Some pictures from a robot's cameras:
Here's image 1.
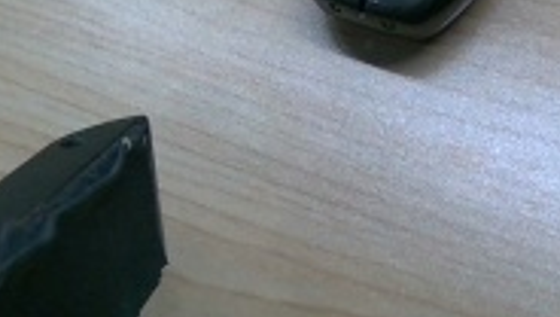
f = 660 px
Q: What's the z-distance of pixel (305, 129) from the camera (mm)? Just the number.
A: 125
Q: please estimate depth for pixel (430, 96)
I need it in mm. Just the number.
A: 120
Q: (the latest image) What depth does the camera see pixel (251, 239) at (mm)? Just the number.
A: 122
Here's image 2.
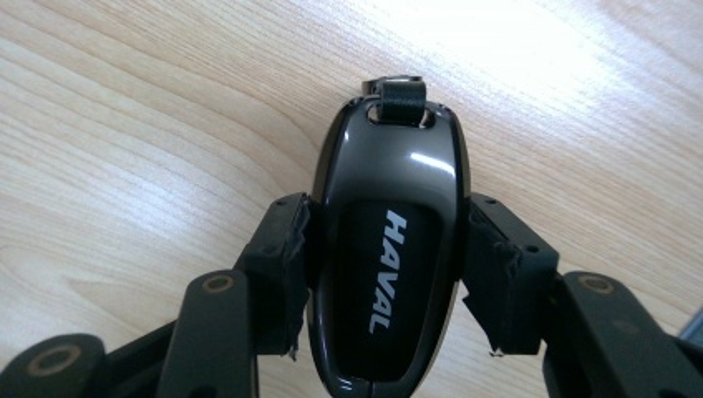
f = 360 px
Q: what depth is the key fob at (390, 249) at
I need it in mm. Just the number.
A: 87
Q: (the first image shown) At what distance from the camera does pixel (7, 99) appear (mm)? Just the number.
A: 144
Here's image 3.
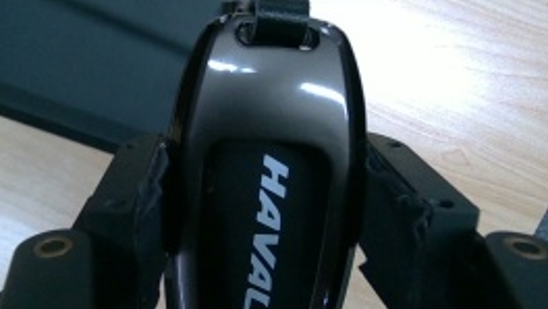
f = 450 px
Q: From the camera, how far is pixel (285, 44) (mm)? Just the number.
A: 89
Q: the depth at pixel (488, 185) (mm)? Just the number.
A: 351
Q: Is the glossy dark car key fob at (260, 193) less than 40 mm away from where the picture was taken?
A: No.
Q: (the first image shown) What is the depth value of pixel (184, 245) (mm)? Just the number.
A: 125
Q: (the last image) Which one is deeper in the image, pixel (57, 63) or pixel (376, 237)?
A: pixel (57, 63)
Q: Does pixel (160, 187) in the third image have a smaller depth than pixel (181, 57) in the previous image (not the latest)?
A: Yes.
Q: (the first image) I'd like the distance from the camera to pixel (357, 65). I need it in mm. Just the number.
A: 126
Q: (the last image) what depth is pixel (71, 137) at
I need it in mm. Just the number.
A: 319
